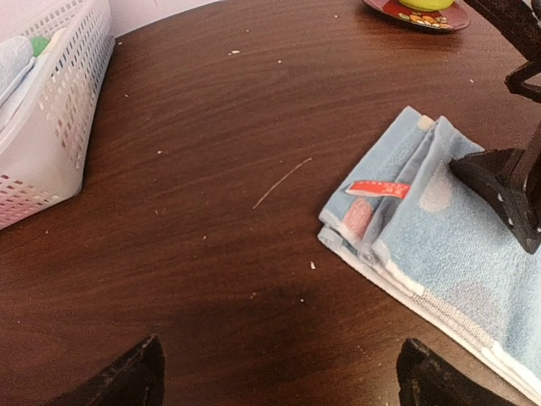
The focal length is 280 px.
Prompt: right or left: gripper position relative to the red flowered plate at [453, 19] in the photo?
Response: left

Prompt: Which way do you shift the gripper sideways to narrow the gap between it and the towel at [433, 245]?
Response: right

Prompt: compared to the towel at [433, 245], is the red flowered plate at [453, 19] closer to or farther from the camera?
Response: farther

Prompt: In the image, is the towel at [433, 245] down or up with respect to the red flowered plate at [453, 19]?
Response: down

